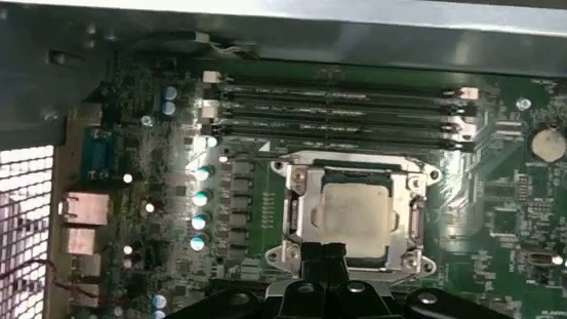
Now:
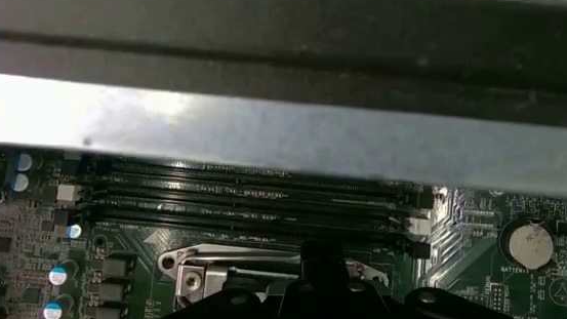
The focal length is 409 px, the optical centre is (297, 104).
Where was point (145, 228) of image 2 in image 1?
[259, 140]
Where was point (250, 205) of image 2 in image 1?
[338, 119]
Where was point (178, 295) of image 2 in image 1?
[288, 188]
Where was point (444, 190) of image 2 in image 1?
[482, 103]
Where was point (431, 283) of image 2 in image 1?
[473, 176]
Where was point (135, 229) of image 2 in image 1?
[252, 141]
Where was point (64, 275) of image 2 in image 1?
[206, 173]
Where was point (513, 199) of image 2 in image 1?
[535, 112]
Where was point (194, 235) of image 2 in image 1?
[296, 144]
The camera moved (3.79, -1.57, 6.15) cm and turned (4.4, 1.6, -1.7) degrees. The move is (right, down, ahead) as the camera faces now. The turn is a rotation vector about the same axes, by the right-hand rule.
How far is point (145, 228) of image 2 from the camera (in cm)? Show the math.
Match in image 1: (259, 140)
Lens distortion: small
With the camera's turn undone = (259, 140) rotated by (-4.4, -1.6, 1.7) degrees = (245, 171)
Shift in x = 245 - 145 = 100 px
Pixels from centre = 245 - 297 = -52 px
Depth = (focal length * move right - pixels from centre * move ahead) / shift = (409 * 3.79 - (-52) * 6.15) / 100 = (1550.11 - (-319.8)) / 100 = 1869.91 / 100 = 18.7 cm
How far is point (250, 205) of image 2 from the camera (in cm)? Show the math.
Match in image 1: (338, 119)
Lens distortion: small
With the camera's turn undone = (338, 119) rotated by (-4.4, -1.6, 1.7) degrees = (326, 152)
Shift in x = 326 - 250 = 76 px
Pixels from centre = 326 - 297 = 29 px
Depth = (focal length * move right - pixels from centre * move ahead) / shift = (409 * 3.79 - 29 * 6.15) / 76 = (1550.11 - 178.35) / 76 = 1371.76 / 76 = 18.0 cm
